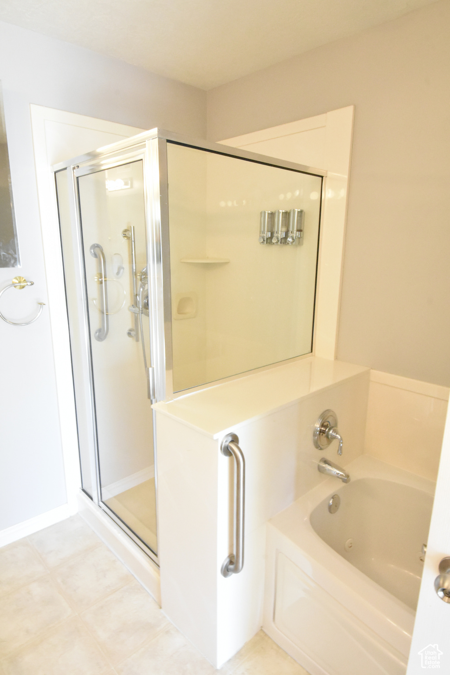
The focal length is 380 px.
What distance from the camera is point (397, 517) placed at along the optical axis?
1687mm

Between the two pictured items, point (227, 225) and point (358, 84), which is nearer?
point (358, 84)

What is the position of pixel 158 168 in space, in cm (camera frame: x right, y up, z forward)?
(-22, 56, 125)

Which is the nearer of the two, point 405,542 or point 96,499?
point 405,542

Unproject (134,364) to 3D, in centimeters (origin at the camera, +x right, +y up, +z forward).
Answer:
(-41, -12, 172)

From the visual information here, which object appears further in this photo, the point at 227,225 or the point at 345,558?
the point at 227,225

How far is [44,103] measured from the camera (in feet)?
5.69

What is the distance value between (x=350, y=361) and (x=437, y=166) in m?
0.92

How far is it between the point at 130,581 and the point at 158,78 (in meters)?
2.58

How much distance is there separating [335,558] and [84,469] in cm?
142

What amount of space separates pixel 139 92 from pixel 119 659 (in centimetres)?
259

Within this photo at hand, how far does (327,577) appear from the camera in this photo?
1230 millimetres

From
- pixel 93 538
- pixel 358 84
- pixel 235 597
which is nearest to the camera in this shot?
pixel 235 597

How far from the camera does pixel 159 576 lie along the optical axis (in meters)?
1.61

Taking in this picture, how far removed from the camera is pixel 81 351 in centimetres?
193

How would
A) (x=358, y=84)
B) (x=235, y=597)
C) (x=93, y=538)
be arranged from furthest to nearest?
1. (x=93, y=538)
2. (x=358, y=84)
3. (x=235, y=597)

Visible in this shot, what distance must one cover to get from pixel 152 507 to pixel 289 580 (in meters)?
0.64

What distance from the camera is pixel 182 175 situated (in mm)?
1510

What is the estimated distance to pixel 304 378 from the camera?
1.69m

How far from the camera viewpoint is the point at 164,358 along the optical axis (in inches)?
54.9

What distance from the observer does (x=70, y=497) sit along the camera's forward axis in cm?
212

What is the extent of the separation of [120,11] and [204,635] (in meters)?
2.41

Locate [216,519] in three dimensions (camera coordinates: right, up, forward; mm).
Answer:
(-28, -591, 1231)
